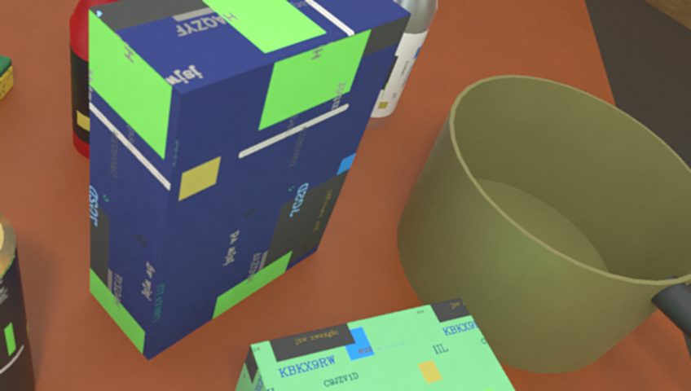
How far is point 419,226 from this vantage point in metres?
0.454

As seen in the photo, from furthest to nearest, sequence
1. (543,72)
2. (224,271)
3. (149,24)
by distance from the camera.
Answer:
(543,72) > (224,271) > (149,24)

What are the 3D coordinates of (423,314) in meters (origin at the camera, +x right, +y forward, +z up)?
(0.046, 0.374, -0.071)

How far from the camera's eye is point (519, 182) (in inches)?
22.70

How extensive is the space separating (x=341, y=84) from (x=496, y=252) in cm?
14.9

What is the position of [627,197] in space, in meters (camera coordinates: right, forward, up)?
(0.233, 0.520, -0.002)

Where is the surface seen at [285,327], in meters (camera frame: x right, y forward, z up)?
(-0.040, 0.416, -0.087)

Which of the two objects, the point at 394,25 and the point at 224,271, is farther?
the point at 224,271

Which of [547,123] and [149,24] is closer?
[149,24]

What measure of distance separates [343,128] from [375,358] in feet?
0.423

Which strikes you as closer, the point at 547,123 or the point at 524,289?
the point at 524,289

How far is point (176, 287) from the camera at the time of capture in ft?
1.107

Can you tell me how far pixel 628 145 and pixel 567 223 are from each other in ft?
0.302

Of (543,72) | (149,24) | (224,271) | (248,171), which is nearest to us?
(149,24)

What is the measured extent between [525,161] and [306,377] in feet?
1.055

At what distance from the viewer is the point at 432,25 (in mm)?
759

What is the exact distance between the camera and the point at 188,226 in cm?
30.4

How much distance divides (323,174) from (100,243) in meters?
0.132

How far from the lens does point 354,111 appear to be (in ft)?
1.167

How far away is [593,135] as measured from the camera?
0.524m

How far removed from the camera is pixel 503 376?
35.9 centimetres

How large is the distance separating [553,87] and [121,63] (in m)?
0.362

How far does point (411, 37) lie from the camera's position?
20.39 inches
